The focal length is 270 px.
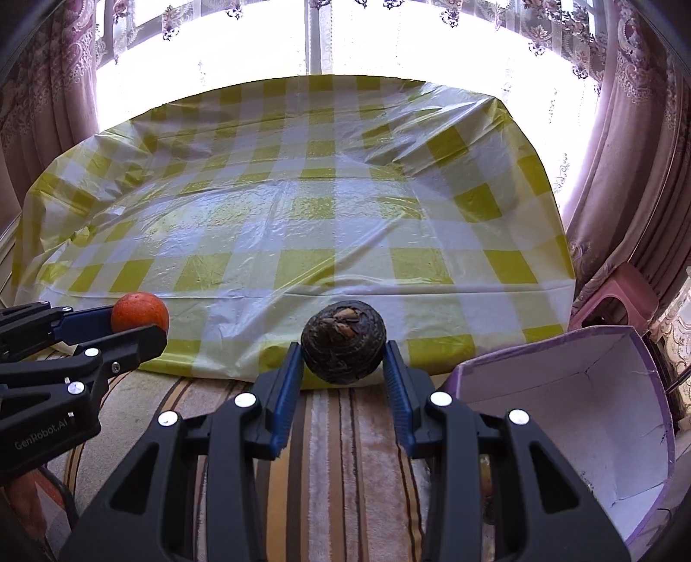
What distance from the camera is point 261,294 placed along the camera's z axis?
230 mm

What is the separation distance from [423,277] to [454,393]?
0.117m

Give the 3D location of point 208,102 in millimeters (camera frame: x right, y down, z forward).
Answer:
(-342, -456, 488)

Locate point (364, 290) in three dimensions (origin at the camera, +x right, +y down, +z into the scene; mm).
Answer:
(17, 5, 234)

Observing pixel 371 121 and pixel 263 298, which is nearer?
pixel 263 298

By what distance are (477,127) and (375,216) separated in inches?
8.66

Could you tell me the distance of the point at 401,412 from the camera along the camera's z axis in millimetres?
79

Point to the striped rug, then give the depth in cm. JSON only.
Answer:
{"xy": [328, 432], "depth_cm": 15.6}

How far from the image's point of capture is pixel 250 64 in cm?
49.6

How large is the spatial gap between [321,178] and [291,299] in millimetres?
244

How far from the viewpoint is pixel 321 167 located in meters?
0.424

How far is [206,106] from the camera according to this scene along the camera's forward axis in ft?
1.609

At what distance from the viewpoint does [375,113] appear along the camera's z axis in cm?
48.9

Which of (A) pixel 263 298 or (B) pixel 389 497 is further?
(A) pixel 263 298

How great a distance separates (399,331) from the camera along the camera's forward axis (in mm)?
205

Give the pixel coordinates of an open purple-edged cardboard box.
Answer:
[575,415]

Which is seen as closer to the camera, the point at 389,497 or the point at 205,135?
the point at 389,497

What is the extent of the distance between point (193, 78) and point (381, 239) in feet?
2.262

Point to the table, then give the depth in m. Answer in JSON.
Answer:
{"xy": [432, 267], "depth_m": 0.255}

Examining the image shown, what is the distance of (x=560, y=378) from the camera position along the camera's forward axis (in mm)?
223
